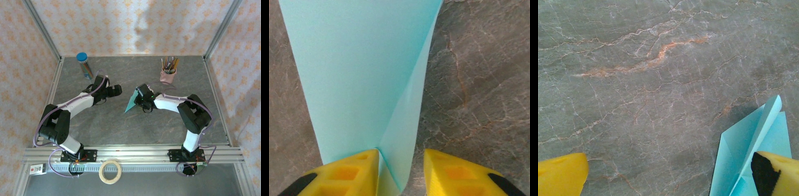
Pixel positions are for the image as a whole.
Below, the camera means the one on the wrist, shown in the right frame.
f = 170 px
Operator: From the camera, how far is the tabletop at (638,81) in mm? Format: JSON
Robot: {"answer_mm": 184}
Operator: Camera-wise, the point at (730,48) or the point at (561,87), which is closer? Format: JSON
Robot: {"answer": "point at (561,87)"}
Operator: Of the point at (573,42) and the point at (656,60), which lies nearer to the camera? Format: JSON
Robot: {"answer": "point at (573,42)"}
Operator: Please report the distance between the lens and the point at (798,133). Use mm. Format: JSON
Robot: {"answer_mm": 281}
